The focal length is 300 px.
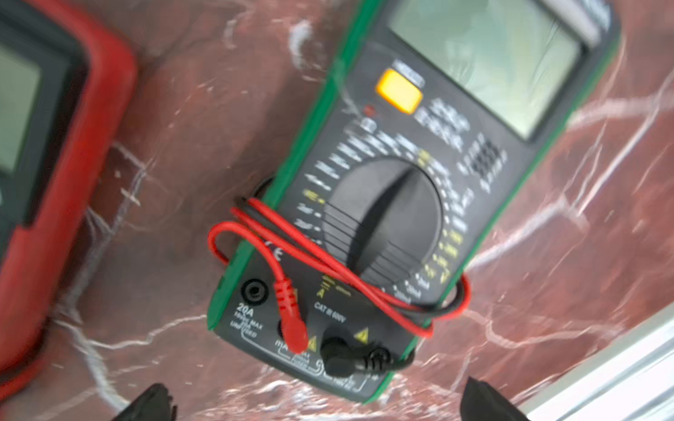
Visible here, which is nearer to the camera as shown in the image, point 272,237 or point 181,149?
point 272,237

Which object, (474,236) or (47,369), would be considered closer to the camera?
(474,236)

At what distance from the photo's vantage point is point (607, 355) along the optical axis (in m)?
0.178

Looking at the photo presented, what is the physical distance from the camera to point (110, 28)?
4.51 inches

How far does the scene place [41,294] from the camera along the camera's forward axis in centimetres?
11.3

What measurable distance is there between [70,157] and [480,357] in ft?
0.673

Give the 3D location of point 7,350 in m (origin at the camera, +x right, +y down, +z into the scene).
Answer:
(-0.131, 0.052, 0.110)

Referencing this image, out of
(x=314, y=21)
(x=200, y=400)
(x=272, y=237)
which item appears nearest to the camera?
(x=272, y=237)

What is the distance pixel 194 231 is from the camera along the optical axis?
135 mm

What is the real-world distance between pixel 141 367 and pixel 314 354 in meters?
0.098

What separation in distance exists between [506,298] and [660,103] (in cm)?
10.7

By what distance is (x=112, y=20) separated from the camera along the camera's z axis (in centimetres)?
11.4

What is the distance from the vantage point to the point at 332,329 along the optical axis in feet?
0.376

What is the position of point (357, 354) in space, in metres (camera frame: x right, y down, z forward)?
(0.007, 0.051, 0.113)

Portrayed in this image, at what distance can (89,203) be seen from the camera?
0.127 m

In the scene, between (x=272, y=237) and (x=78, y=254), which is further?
(x=78, y=254)

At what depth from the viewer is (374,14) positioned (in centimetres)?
10.2

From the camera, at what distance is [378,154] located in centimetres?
10.6

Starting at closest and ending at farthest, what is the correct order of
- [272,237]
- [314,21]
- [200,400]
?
[272,237] < [314,21] < [200,400]

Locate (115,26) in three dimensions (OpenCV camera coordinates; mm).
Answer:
(-86, -67, 114)

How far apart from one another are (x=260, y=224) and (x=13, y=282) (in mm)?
92

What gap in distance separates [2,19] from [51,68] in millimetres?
17

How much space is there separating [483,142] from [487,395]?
76 millimetres
